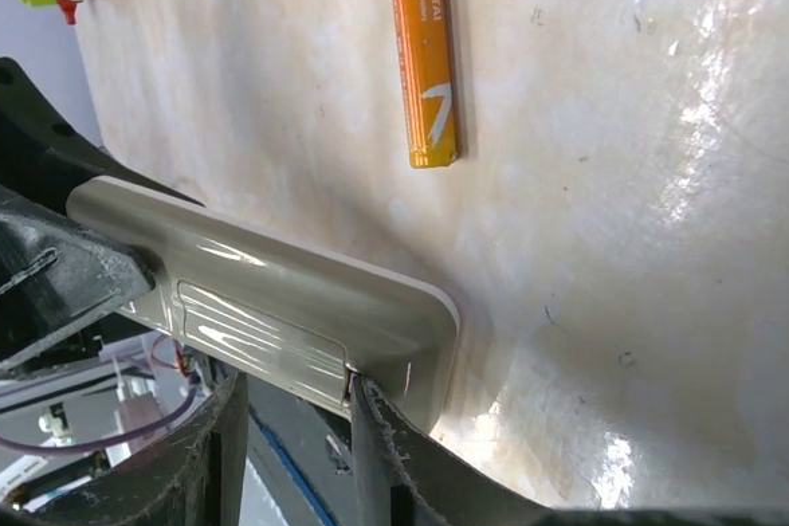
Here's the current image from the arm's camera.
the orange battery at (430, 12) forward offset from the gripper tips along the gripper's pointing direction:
4cm
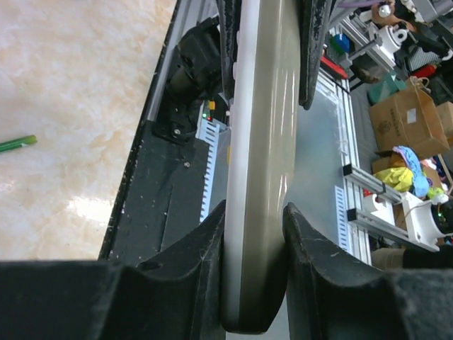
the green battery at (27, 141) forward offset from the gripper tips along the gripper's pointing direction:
17cm
